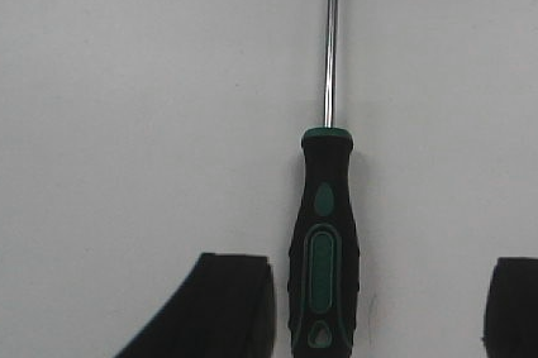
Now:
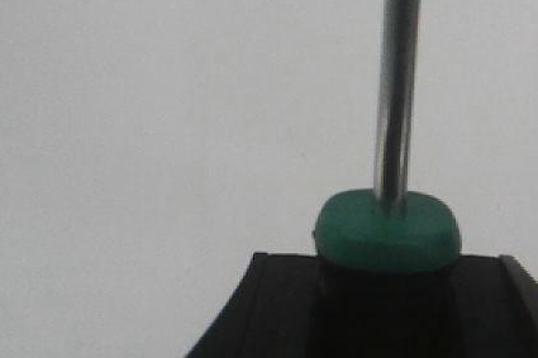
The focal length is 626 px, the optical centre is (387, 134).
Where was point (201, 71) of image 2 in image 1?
[138, 18]
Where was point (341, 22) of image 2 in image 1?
out of view
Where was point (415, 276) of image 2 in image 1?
moved
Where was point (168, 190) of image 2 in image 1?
[114, 110]
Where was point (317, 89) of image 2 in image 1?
[232, 19]
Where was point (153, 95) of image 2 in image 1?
[99, 40]
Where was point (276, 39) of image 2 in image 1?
out of view
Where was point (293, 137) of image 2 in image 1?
[215, 57]
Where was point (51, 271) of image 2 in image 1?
[13, 188]
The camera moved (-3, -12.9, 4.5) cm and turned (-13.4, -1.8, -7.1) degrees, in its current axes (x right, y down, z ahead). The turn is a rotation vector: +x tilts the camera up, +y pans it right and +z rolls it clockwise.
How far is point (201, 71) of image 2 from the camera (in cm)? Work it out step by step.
Match in image 1: (138, 18)
Lens distortion: small
Corrected for the turn = (138, 18) rotated by (13.4, 1.8, 7.1) degrees = (168, -173)
Parallax in y = -173 - 71 = -244 px
Pixels from centre = -173 - 134 = -307 px
Depth = (focal length · move down - pixels from centre · move ahead) / parallax = (626 · (-12.9) - (-307) · 4.5) / (-244) = (-8075.4 - (-1381.5)) / (-244) = -6693.9 / (-244) = 27.4 cm
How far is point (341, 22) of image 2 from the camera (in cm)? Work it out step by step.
Match in image 1: out of view, so can't triangulate
Depth ≈ 27.5 cm
